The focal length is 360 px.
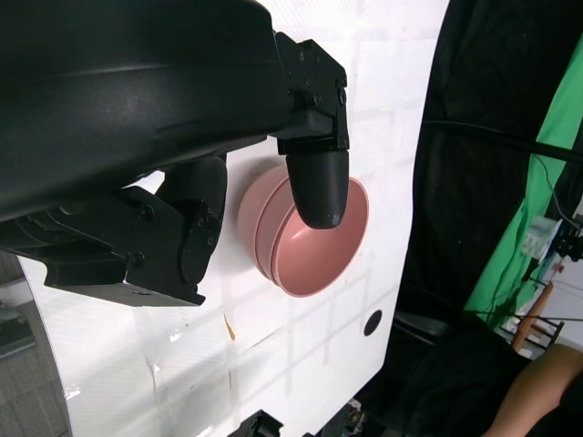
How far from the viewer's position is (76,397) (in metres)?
0.304

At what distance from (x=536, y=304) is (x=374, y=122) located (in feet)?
3.401

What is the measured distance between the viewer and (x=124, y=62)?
0.197 ft

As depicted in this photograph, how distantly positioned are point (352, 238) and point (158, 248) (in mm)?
305

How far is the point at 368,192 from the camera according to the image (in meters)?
0.522

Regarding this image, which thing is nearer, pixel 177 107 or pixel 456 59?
pixel 177 107

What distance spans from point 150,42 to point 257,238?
252 millimetres

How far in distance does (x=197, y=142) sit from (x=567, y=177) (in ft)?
3.929

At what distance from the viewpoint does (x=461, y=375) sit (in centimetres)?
87.2

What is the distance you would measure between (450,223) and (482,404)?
1.443 feet

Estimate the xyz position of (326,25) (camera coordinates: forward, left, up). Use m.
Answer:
(0.352, -0.029, 0.189)

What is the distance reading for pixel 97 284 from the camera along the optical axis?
8.7 cm

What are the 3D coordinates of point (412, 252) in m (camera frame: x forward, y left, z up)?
(1.060, -0.340, -0.100)

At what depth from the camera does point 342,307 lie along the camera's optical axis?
0.600 meters

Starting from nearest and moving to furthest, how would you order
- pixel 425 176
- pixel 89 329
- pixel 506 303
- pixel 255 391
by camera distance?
pixel 89 329 < pixel 255 391 < pixel 425 176 < pixel 506 303

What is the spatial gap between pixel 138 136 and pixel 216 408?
473 mm

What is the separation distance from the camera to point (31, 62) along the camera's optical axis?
53 mm

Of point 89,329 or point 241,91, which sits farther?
point 89,329

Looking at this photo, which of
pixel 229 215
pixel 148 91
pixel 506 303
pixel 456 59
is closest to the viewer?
pixel 148 91

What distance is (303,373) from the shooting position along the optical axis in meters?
0.588

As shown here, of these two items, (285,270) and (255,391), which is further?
(255,391)

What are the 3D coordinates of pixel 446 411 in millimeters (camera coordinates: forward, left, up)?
(868, -364, -470)

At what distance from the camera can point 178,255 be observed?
101 mm
